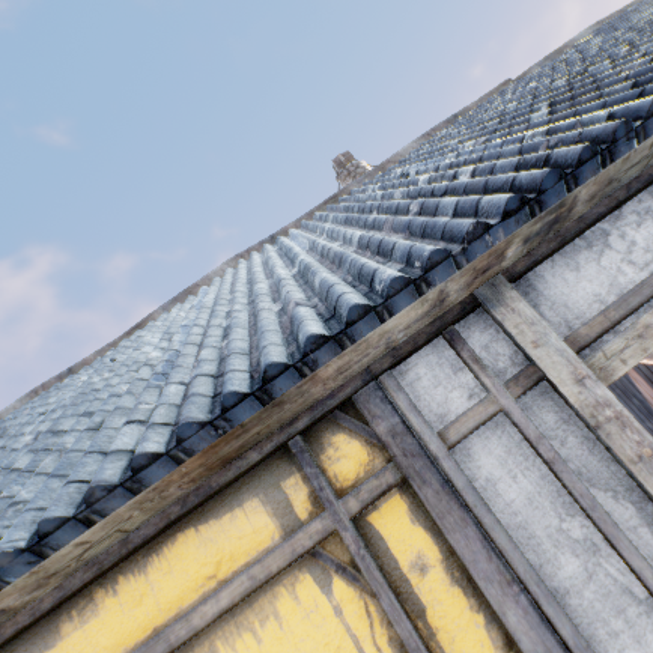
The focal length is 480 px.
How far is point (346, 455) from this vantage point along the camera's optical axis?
2285 mm

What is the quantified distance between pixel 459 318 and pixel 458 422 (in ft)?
1.65

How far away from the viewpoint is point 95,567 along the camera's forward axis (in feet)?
7.72

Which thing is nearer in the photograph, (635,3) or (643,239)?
(643,239)

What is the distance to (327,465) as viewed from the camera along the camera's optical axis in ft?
7.51

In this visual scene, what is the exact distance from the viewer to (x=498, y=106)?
471cm

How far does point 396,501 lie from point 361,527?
0.62ft

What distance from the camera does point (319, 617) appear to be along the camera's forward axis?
82.3 inches

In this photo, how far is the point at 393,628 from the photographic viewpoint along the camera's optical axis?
2.01 metres

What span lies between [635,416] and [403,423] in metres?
5.61

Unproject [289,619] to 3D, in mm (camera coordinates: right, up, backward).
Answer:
(-144, -1236, -2118)

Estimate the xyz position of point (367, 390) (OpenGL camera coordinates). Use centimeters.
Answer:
(21, -30, -232)

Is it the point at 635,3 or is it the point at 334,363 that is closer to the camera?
the point at 334,363

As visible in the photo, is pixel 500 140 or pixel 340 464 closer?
pixel 340 464

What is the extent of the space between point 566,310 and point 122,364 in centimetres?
341

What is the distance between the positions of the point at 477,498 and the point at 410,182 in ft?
8.58

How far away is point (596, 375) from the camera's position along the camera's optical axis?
2095 mm

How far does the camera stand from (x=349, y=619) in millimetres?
2059

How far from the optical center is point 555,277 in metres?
2.31

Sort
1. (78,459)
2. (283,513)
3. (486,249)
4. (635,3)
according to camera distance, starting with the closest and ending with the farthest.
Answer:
(486,249) → (283,513) → (78,459) → (635,3)

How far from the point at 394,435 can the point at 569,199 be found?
1302 mm

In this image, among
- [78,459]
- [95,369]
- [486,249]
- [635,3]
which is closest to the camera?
[486,249]

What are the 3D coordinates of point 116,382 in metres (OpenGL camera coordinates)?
(-1.52, -0.41, -3.75)
